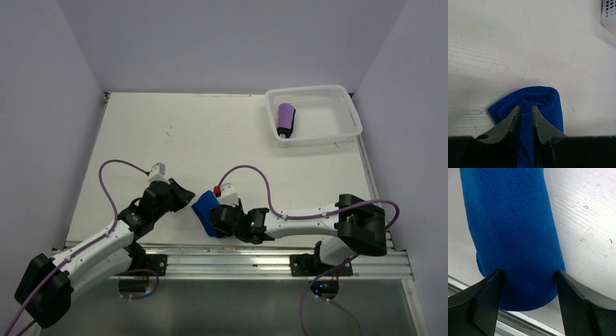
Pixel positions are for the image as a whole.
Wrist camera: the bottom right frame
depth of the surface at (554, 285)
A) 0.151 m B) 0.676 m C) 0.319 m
A
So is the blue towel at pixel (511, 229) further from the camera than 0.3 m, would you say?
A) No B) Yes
A
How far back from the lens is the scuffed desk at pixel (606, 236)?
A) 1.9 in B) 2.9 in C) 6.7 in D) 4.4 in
C
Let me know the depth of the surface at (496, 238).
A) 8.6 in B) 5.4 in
B
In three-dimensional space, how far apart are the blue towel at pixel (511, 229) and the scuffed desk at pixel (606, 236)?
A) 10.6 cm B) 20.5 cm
A
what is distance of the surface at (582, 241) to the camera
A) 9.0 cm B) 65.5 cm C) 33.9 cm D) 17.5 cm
D
